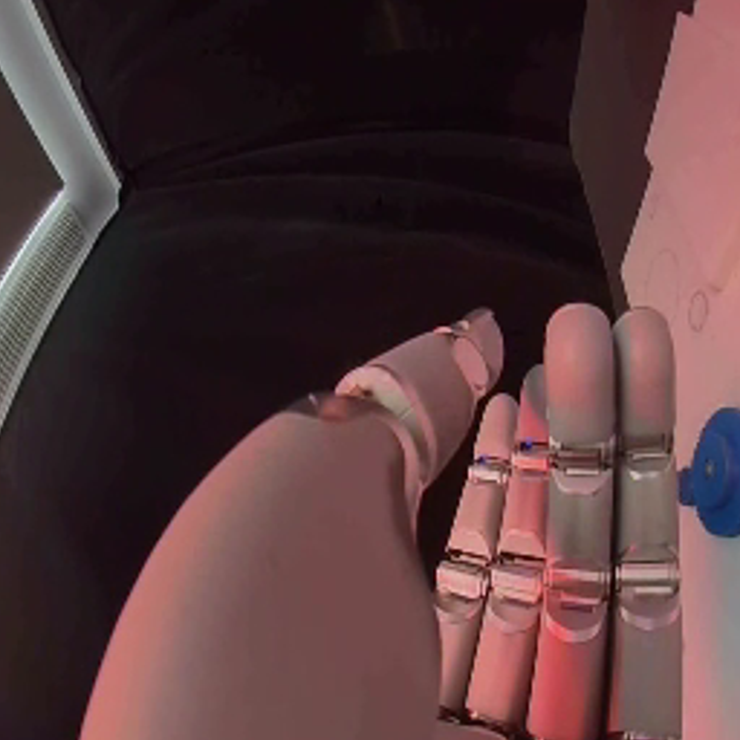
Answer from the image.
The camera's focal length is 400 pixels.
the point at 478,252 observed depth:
0.806 m.
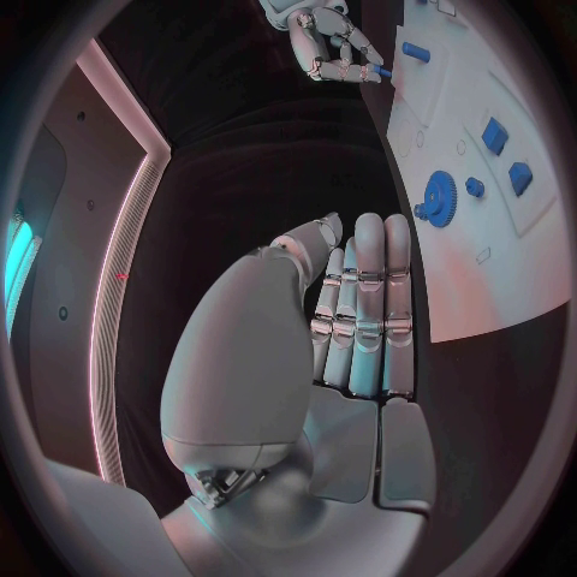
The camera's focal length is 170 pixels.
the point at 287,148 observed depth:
0.705 m.
